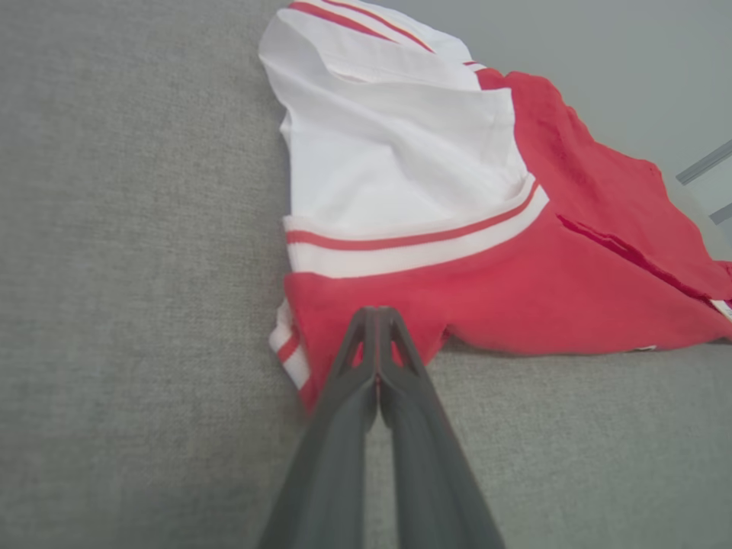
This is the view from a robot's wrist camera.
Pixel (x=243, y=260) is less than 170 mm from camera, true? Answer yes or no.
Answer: Yes
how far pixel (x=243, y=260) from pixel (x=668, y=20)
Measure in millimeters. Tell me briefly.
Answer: I get 833 mm.
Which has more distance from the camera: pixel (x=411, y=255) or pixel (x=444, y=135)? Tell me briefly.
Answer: Pixel (x=444, y=135) is farther.
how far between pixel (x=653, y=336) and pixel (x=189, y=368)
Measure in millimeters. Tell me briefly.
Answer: They're about 233 mm apart.
